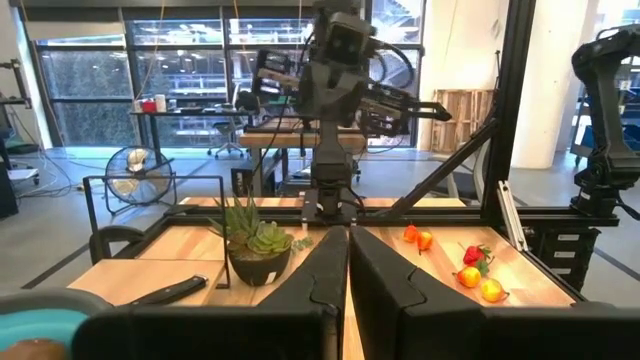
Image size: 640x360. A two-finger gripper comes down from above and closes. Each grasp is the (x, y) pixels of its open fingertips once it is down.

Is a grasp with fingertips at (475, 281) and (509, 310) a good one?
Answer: No

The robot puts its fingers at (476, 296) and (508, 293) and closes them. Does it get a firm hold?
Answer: Yes

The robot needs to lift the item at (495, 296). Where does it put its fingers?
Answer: [[473, 289], [513, 301]]

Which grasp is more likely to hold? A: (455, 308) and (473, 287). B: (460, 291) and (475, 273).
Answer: B

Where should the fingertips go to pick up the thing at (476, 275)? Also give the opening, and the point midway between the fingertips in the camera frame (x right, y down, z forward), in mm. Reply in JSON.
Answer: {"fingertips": [[449, 282], [490, 283]], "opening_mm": 64, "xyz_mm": [233, 158, 507]}

